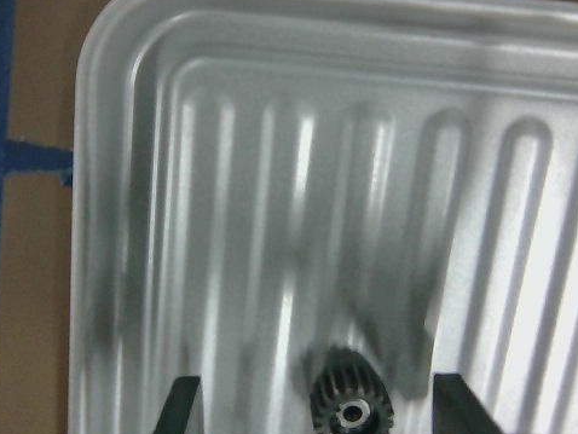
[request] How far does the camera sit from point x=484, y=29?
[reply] Around 13 centimetres.
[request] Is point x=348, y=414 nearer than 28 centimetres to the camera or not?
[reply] Yes.
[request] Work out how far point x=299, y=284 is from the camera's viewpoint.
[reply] Around 15 centimetres.
